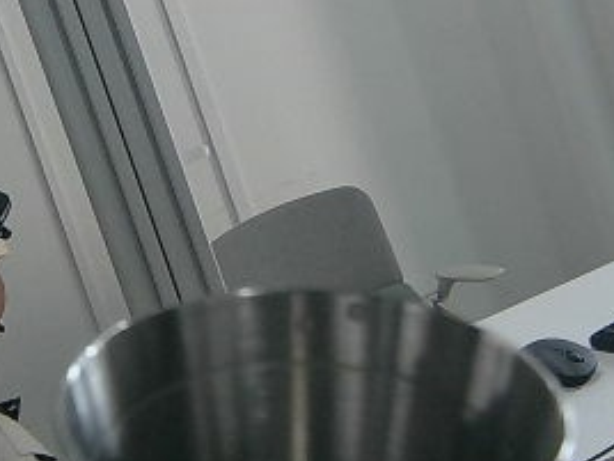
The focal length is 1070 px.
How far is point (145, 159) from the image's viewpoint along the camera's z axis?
660 millimetres

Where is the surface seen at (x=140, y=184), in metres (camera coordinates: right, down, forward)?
(-0.104, -0.028, 0.659)

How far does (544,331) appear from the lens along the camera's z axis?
142.8 cm

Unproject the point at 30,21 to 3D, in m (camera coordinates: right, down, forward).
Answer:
(-0.169, -0.128, 0.636)

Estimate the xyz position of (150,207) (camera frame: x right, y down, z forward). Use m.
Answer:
(-0.098, -0.014, 0.662)

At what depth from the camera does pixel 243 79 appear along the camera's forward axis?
8.821ft

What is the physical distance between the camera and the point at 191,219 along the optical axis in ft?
2.194

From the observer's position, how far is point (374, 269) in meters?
2.371

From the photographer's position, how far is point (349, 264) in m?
2.346

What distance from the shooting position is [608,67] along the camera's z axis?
2637 millimetres

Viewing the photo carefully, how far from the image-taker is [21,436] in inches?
62.13

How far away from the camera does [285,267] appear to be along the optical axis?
2271 mm
